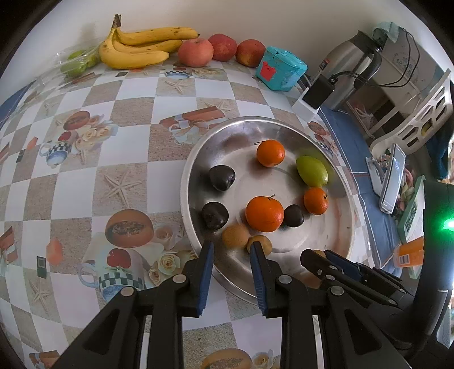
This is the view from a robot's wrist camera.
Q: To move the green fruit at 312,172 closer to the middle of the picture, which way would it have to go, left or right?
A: left
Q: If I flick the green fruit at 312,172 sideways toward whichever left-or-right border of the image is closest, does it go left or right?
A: right
